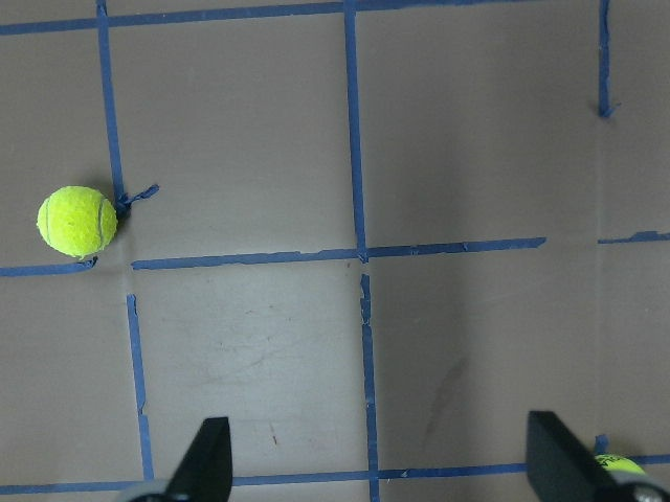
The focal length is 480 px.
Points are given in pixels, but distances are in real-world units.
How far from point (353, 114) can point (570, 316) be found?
11.83 inches

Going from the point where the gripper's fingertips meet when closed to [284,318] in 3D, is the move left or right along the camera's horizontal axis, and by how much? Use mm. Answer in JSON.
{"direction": "left", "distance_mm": 69}

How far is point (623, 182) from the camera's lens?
1.574 feet

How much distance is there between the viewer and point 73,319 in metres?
0.500

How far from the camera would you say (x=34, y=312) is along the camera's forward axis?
0.499m

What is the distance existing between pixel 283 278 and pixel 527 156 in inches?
10.70

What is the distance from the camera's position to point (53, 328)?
50.1 cm

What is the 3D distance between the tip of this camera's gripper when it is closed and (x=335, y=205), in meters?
0.341

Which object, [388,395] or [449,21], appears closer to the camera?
[449,21]

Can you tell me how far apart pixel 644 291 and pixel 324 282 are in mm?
326

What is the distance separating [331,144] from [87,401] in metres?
0.370

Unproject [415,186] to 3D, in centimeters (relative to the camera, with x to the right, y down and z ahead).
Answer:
(7.5, -6.3, 48.2)

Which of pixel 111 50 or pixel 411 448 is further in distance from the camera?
pixel 411 448

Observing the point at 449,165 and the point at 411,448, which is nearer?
the point at 449,165

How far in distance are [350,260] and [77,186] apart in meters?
0.267

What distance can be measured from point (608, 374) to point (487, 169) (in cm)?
24.9

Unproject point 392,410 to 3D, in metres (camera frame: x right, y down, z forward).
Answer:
(0.055, 0.168, 0.508)

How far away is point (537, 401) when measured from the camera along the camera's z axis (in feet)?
1.657

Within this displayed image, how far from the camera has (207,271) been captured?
1.618ft

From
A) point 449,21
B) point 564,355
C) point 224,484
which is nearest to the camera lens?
point 224,484

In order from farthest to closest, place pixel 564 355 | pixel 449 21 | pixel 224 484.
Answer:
pixel 564 355, pixel 449 21, pixel 224 484

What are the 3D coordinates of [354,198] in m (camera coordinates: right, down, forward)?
(0.015, -0.052, 0.484)

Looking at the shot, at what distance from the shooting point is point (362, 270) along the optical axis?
492 millimetres

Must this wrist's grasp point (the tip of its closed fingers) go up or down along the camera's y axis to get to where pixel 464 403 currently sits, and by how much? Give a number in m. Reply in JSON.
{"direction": "down", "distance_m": 0.102}

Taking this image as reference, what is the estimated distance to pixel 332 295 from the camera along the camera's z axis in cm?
49.5

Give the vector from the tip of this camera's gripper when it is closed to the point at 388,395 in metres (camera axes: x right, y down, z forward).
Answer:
(0.040, 0.094, 0.346)

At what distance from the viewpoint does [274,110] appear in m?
0.475
